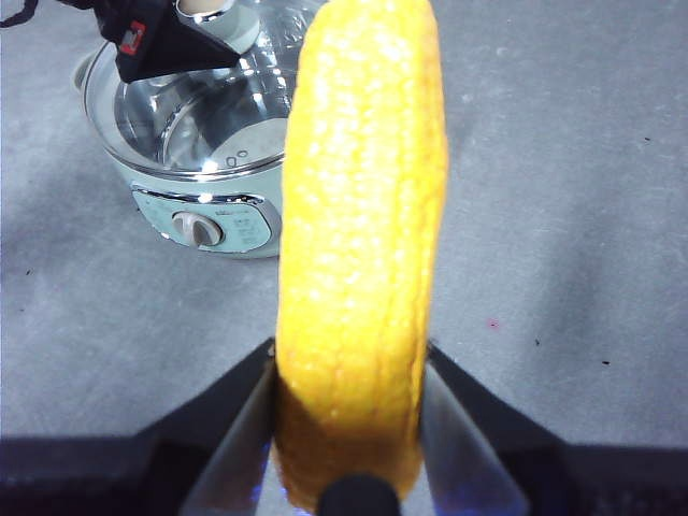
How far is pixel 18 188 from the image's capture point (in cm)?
54.5

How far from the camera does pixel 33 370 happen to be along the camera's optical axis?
43.7cm

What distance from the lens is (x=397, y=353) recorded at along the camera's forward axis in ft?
0.34

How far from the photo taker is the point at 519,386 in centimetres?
38.8

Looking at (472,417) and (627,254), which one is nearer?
(472,417)

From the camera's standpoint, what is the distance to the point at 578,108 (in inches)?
20.43

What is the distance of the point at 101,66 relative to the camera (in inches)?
16.79

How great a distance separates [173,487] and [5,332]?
50.0cm

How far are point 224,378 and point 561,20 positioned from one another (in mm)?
641

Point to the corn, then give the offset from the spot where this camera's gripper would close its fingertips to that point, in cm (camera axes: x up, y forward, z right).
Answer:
[360, 238], offset (3.0, -3.6, 0.2)

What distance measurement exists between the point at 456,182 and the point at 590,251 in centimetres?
14.0

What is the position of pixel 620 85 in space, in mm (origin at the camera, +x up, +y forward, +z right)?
(186, 528, 291)

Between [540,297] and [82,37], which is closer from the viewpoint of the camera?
[540,297]

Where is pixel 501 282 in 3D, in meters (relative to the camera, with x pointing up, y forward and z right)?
(-0.023, 0.433, 0.133)

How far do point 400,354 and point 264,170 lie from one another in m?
0.27

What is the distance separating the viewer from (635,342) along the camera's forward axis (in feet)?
1.30

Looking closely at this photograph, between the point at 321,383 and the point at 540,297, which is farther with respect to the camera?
the point at 540,297

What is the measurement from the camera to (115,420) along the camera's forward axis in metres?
0.41
